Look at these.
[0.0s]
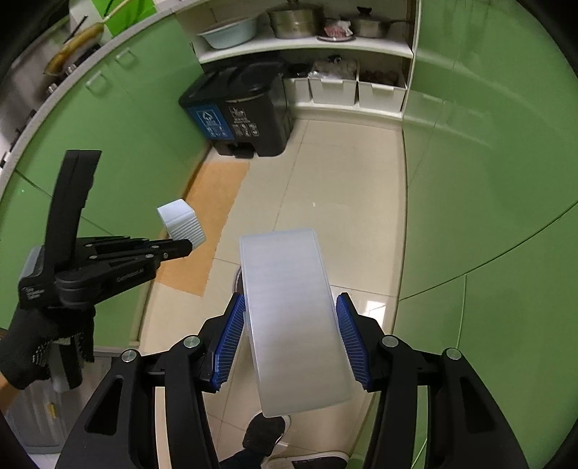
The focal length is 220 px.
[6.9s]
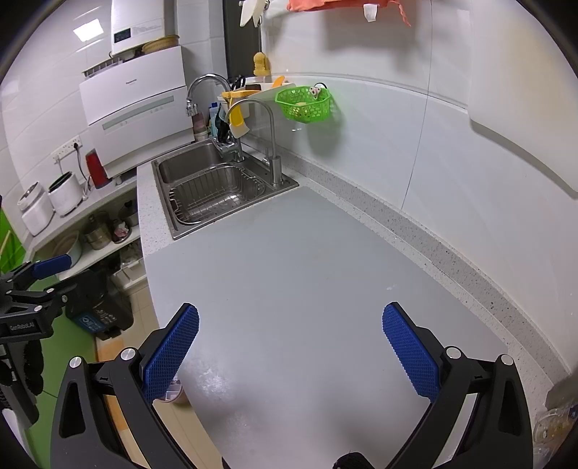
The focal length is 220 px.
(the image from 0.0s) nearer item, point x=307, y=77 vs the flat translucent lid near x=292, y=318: The flat translucent lid near x=292, y=318.
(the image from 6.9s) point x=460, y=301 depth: 355 mm.
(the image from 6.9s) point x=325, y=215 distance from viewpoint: 551 mm.
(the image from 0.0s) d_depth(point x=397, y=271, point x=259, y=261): 533 mm.
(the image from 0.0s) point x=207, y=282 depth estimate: 778 mm.
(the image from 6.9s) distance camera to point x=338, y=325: 349 mm.
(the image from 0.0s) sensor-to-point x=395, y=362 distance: 63 mm.
